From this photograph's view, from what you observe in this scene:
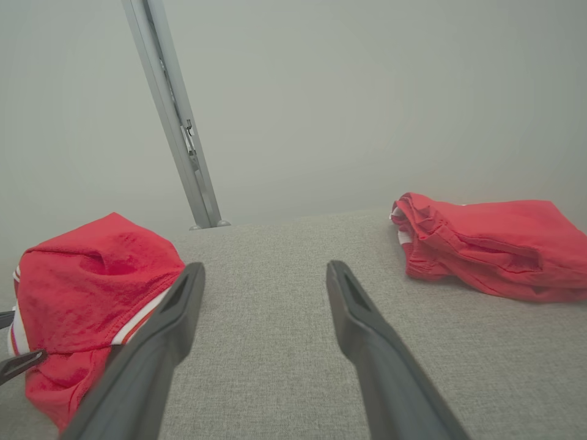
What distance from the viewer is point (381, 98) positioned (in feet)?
2.210

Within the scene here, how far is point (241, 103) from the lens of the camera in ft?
2.239

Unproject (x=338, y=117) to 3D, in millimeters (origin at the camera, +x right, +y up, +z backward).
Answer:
(96, 223, -692)

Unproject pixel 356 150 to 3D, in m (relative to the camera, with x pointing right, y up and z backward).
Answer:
(0.140, 0.159, -0.719)

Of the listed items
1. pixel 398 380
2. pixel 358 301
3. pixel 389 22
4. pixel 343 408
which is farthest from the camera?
pixel 389 22

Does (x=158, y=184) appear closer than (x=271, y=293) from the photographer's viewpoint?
No

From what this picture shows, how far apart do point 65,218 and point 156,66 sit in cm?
49.3

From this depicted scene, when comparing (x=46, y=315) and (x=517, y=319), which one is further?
(x=517, y=319)

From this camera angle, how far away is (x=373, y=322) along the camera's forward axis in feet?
0.257

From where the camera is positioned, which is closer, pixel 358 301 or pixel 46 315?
pixel 358 301

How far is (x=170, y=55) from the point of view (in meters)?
0.644

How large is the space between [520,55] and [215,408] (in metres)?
0.797

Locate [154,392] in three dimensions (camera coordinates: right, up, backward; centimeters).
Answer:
(-3.0, -3.7, -6.0)

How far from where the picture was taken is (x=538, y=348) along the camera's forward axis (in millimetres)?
209

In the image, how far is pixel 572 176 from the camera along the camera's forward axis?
2.385ft

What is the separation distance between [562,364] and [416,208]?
14.8 centimetres

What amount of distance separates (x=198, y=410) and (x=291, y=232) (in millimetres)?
262

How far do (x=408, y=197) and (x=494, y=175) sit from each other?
530 mm

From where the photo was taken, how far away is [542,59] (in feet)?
2.084

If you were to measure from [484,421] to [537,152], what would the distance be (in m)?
0.734

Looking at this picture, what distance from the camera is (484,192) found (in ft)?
2.464

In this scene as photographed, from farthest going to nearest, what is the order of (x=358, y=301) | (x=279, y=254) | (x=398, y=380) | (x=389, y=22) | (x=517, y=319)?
(x=389, y=22)
(x=279, y=254)
(x=517, y=319)
(x=358, y=301)
(x=398, y=380)

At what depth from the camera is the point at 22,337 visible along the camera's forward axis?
0.628 ft
